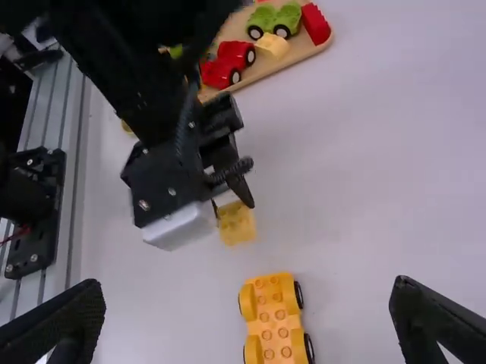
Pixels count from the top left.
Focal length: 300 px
approach-axis distance from the jaw tips to the red block at <317, 28>: 425mm
Camera frame vertical offset sign from the tool axis for the red block at <317, 28>: up
the red block at <317, 28> side relative to gripper (left/right): right
